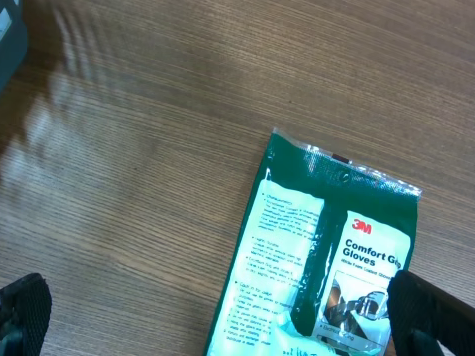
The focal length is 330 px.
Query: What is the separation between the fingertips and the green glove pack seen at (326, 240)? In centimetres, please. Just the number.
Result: 16.5
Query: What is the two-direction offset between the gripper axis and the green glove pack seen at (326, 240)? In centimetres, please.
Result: right 7.9 and down 7.6
